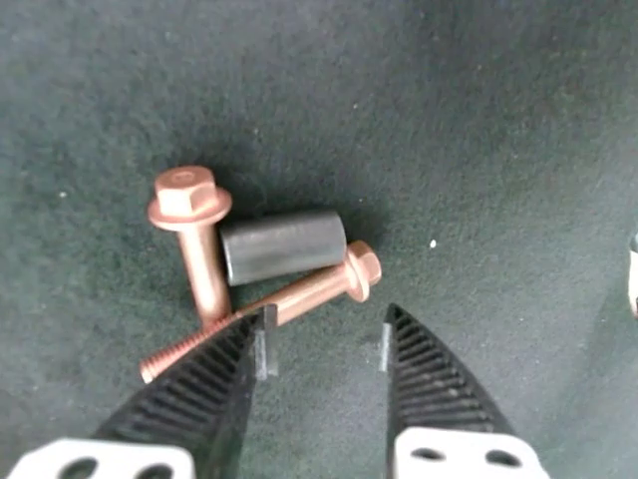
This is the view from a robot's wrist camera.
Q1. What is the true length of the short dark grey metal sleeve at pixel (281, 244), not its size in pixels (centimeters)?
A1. approx. 4 centimeters

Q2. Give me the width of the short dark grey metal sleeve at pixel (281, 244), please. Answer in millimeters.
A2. approx. 18 millimeters

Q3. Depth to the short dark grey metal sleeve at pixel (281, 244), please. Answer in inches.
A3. approx. 5 inches

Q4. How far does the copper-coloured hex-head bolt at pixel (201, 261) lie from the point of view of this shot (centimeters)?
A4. approx. 13 centimeters

